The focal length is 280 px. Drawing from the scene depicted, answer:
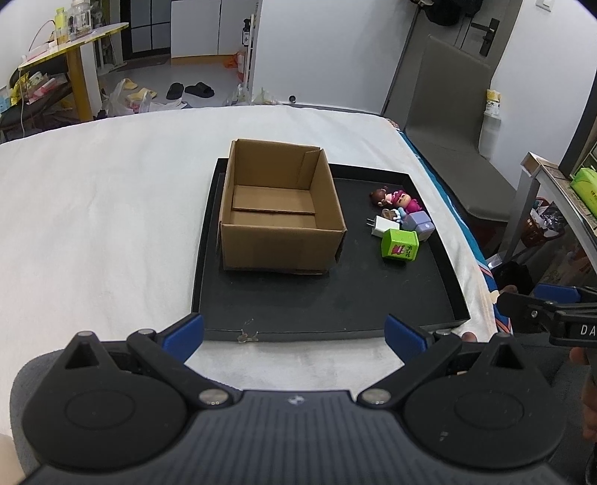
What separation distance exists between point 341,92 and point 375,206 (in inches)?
55.04

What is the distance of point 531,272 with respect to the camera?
0.72 meters

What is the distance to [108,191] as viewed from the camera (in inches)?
17.60

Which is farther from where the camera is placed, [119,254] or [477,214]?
[477,214]

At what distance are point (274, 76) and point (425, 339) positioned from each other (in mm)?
1714

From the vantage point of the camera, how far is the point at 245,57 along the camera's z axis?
1.59m

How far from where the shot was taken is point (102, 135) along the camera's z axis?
1.849 feet

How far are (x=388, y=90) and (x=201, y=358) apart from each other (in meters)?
1.87

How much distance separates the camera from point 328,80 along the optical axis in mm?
1479

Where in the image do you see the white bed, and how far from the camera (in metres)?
(93, 208), 0.416 metres

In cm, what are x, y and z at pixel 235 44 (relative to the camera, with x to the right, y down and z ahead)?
(-57.7, -193.9, 205.2)

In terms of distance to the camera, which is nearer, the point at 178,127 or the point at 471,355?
the point at 471,355

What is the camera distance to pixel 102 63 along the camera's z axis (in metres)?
1.94

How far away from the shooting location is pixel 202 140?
58.8 cm

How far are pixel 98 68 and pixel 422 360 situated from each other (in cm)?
344.8

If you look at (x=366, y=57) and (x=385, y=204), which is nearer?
(x=385, y=204)

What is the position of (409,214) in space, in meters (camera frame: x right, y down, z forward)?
(0.199, -0.063, 0.463)

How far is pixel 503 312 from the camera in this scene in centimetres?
15.6
